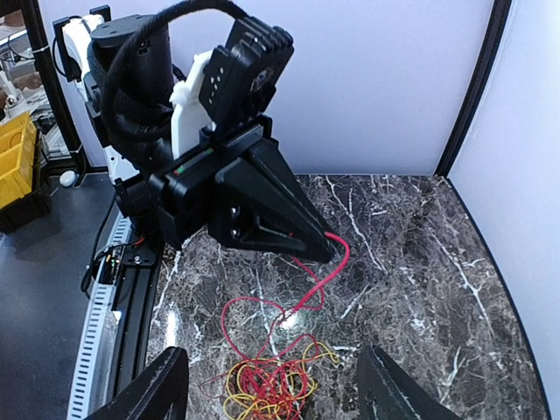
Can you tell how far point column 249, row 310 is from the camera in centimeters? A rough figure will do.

approximately 48 centimeters

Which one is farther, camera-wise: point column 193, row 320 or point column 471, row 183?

point column 471, row 183

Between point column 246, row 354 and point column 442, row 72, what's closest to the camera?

point column 246, row 354

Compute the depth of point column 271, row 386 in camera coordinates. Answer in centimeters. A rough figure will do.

approximately 39 centimeters

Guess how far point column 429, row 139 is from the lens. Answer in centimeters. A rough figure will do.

approximately 72 centimeters

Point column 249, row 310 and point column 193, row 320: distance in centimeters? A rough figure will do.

approximately 9 centimeters

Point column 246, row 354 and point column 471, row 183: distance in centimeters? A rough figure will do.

approximately 67 centimeters

